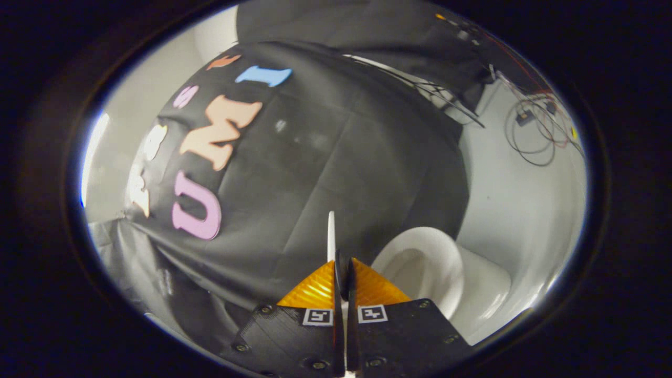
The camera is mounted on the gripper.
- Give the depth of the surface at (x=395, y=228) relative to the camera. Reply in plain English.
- Depth: 62.9 cm.
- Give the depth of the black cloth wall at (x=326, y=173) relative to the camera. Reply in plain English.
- Depth: 61.3 cm.
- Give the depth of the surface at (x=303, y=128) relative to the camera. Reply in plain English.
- Depth: 60.5 cm.
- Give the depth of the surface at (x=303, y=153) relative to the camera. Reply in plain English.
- Depth: 60.8 cm.
